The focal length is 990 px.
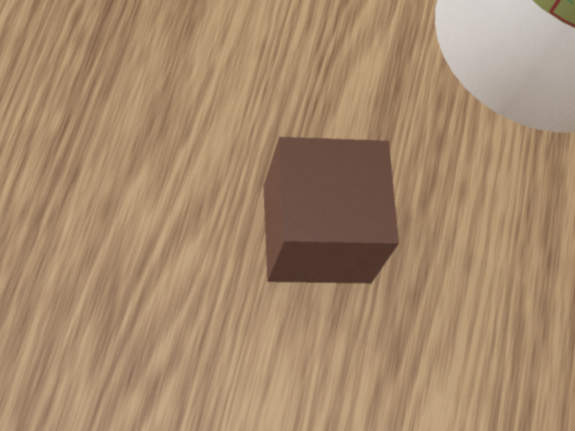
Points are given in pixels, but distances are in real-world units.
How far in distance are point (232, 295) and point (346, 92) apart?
6.2 centimetres

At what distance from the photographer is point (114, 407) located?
206 mm

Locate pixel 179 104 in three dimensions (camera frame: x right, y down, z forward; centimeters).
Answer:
(-2.6, -2.7, 23.9)

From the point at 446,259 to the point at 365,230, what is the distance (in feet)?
0.117

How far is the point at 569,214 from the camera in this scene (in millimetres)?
244

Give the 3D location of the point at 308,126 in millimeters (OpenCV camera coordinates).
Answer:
(5, -22, 242)

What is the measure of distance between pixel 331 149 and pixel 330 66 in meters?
0.045

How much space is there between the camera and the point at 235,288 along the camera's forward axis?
0.222 meters

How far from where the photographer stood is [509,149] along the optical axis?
9.79 inches

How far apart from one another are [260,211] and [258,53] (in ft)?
0.144

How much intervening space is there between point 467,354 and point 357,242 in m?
0.042

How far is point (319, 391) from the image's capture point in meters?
0.215

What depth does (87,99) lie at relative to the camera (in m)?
0.235

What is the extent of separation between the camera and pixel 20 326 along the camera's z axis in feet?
0.689

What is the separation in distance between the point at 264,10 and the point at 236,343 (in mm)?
90

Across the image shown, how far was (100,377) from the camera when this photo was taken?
0.208 meters

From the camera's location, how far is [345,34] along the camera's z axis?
0.255 metres

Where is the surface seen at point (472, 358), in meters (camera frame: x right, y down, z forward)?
(0.042, 0.032, 0.224)
